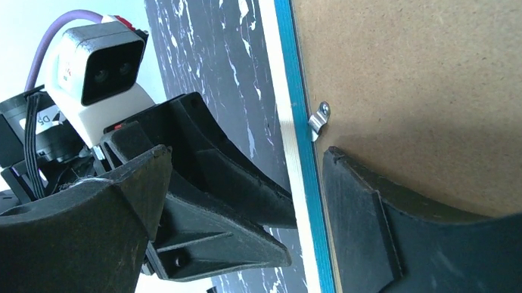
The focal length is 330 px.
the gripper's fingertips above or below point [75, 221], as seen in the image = Above
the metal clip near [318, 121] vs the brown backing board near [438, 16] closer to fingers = The metal clip
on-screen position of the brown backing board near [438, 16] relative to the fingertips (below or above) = Above
